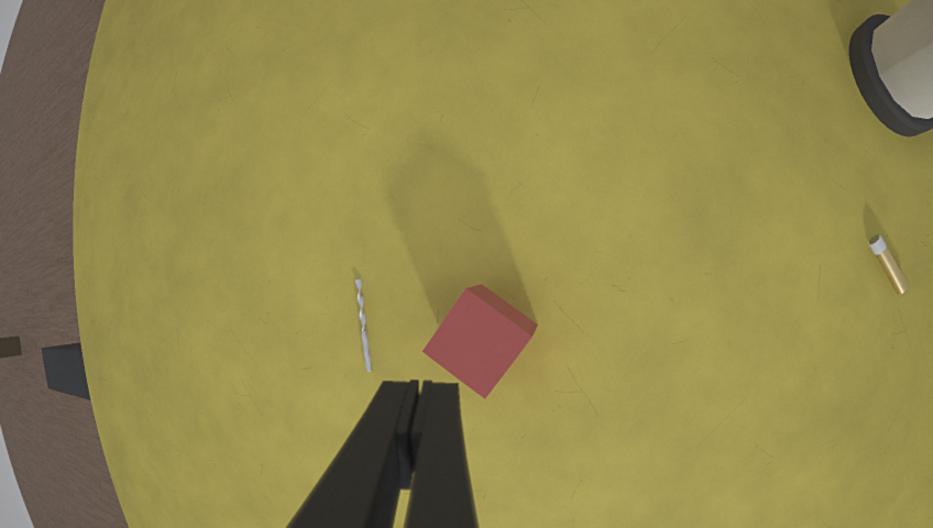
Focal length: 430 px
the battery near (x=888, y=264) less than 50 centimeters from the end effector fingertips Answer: yep
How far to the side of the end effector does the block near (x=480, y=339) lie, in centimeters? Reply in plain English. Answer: To be in line with the block near (x=480, y=339), the fingertips should slide 1.8 centimeters to the right.
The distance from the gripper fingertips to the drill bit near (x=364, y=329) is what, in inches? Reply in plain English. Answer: From the fingertips, the distance to the drill bit near (x=364, y=329) comes to 6.3 inches.
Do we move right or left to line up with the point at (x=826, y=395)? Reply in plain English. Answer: In this image, the point at (x=826, y=395) sits on the gripper's right.
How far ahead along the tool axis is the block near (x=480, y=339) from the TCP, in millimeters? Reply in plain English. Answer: The remaining forward travel before the fingers are even with the block near (x=480, y=339) is 95 millimeters.
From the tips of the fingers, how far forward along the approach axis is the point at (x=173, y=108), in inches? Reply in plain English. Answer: The fingertips would come level with the point at (x=173, y=108) after a forward move of 9.2 inches.
